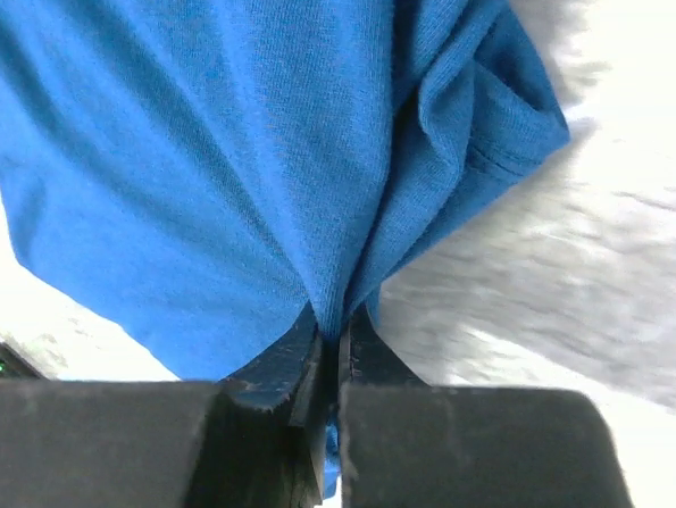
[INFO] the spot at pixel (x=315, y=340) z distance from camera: 4.0 inches
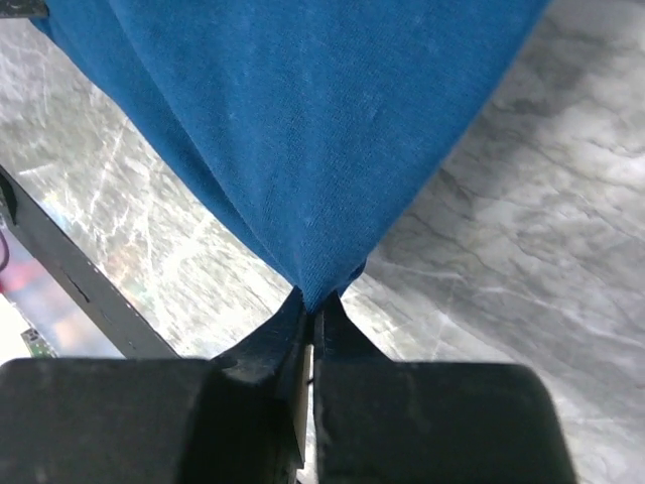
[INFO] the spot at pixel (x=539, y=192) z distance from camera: 4.4 inches
